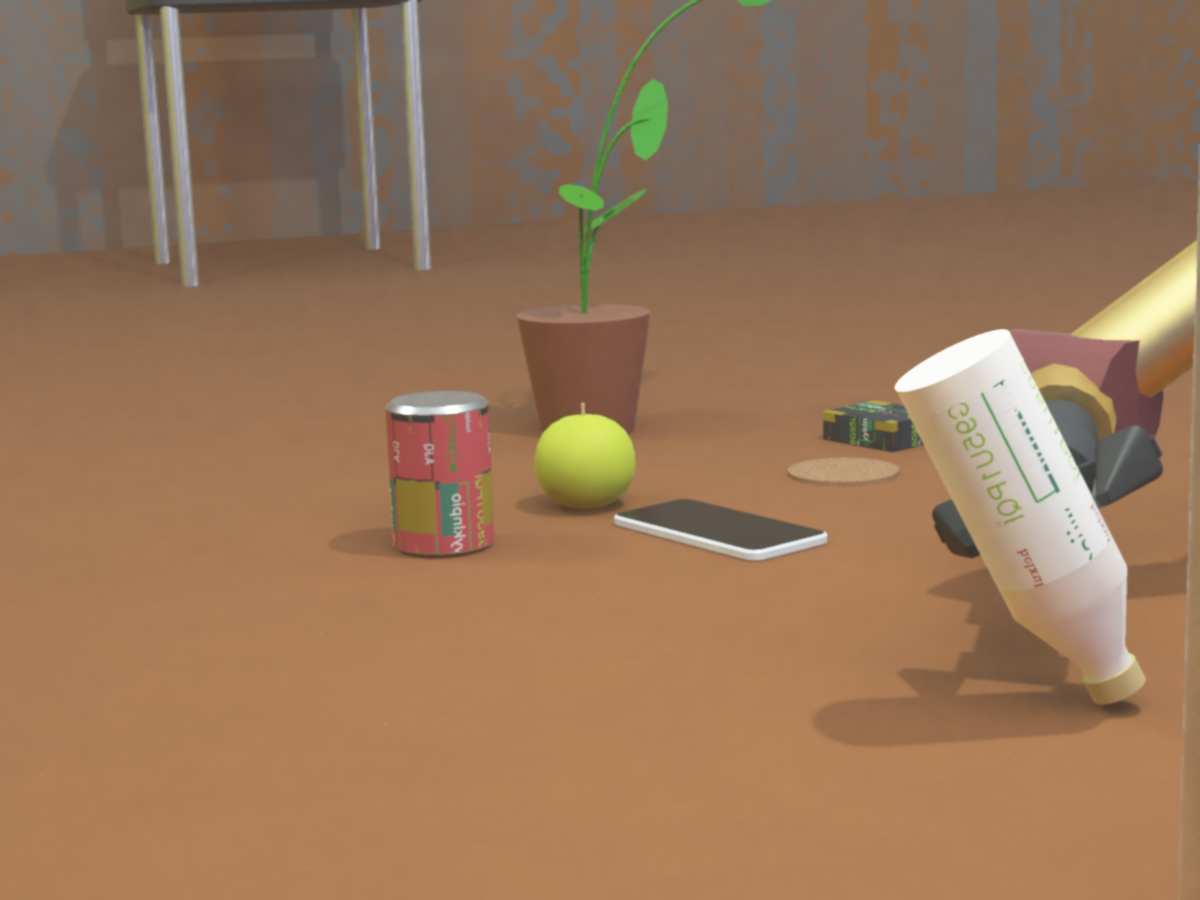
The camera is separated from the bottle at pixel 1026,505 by 0.99 metres.
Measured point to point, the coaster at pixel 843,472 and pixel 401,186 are 2.44 metres apart.
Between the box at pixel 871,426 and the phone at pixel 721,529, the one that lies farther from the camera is the box.
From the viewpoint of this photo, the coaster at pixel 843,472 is 1.61 metres away.
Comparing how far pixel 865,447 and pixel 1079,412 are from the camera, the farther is pixel 865,447.
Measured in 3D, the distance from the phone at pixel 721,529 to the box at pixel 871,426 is 0.34 metres.
